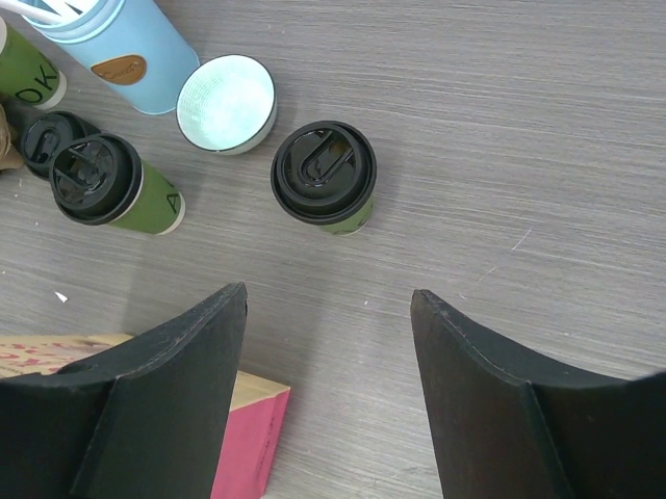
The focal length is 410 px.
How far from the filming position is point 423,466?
37.8cm

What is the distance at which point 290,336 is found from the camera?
1.396 feet

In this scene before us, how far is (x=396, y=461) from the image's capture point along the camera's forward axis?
1.256 ft

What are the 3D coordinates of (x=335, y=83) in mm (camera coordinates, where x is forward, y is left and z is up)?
(473, -1, 192)

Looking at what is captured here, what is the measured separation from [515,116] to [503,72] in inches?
2.14

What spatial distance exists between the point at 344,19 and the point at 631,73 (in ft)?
1.03

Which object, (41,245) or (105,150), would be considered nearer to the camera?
(105,150)

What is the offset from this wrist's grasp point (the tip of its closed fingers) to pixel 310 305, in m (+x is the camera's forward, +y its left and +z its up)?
(0.278, 0.022, -0.041)

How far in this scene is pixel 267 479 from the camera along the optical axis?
0.40m

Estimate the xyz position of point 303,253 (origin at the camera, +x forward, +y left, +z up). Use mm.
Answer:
(440, 34, -4)

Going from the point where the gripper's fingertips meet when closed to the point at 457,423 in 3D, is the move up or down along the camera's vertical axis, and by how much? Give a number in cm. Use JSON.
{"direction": "down", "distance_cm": 2.3}

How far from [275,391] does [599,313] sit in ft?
1.02

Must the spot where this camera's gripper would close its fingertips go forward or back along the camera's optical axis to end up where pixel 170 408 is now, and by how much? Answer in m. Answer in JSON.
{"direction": "back", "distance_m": 0.068}

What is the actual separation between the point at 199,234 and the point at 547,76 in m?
0.42

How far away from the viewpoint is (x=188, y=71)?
0.49 meters

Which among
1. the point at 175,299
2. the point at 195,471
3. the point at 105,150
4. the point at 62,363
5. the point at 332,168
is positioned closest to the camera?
the point at 195,471

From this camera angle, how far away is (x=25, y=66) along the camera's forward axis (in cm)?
48.5

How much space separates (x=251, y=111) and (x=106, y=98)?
22.4 cm

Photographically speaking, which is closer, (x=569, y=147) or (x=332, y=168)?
(x=332, y=168)

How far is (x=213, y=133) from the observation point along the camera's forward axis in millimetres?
457

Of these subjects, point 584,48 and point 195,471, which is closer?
point 195,471

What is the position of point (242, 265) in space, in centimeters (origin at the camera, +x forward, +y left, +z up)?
(45.1, 10.1, -1.8)

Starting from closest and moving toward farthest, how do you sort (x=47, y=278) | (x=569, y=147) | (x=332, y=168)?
(x=332, y=168), (x=569, y=147), (x=47, y=278)

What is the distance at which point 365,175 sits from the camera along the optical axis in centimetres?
32.4

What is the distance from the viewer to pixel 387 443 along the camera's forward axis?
0.39m

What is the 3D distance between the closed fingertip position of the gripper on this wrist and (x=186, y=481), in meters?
0.07

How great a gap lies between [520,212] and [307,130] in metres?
0.23
